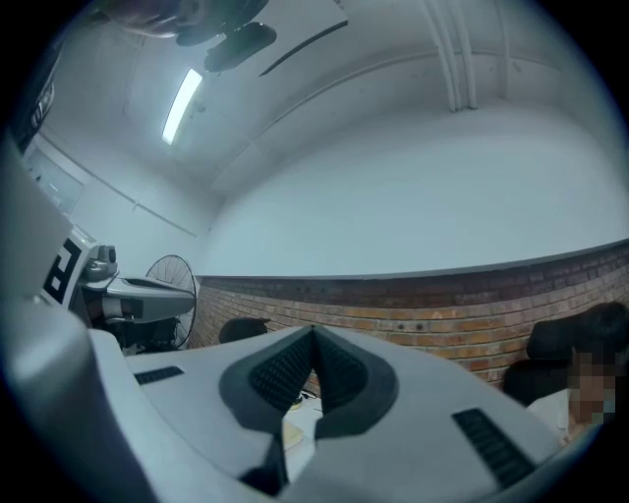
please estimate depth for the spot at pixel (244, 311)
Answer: about 125.2 cm
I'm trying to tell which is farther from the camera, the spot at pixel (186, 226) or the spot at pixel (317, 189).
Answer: the spot at pixel (186, 226)
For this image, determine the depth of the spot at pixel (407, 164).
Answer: about 75.2 cm
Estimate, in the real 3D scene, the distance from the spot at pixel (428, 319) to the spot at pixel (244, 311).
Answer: about 140.2 cm
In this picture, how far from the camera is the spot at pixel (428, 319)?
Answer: about 54.2 cm
